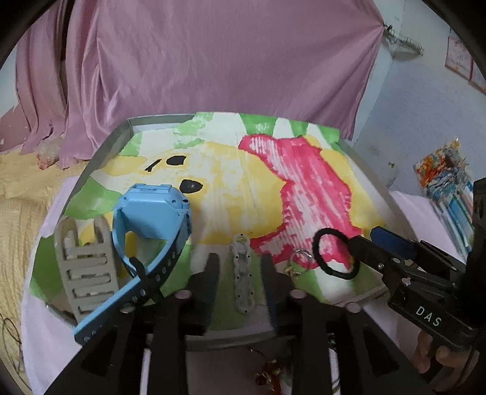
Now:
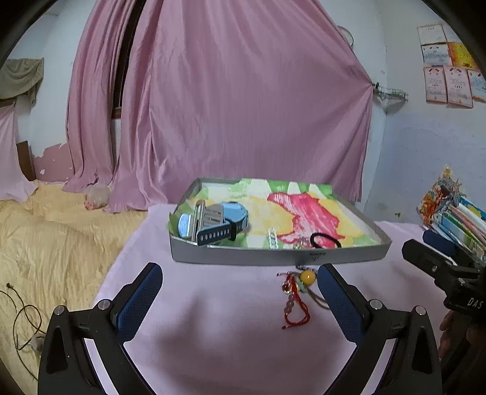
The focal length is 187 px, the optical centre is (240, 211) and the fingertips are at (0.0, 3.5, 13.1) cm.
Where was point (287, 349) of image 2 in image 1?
out of view
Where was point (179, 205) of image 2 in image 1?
[73, 197]
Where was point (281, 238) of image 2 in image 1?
[260, 248]
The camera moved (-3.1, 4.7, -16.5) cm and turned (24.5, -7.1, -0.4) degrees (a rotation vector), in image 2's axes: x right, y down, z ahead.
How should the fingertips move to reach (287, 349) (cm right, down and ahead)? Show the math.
In image 1: out of view, so can't triangulate
Depth by eye ≈ 13.0 cm
Right of the camera ≈ 4.2 cm
Down from the camera ≈ 12.3 cm
Offset = (right, down, depth) - fingertips = (4.2, 12.3, 13.0) - (0.0, 3.5, 13.1) = (4.2, 8.8, -0.1) cm
Would the fingertips close on that exact spot? no
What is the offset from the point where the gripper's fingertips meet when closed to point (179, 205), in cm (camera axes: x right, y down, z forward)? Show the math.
In image 1: (73, 197)
Lens distortion: too large to triangulate
Depth by eye ≈ 28.5 cm
Right of the camera ≈ -9.6 cm
Down from the camera ≈ -1.0 cm
Offset = (right, down, depth) - fingertips = (-9.6, -1.0, 28.5) - (0.0, 3.5, 13.1) = (-9.6, -4.5, 15.4) cm
Would the fingertips close on that exact spot? no
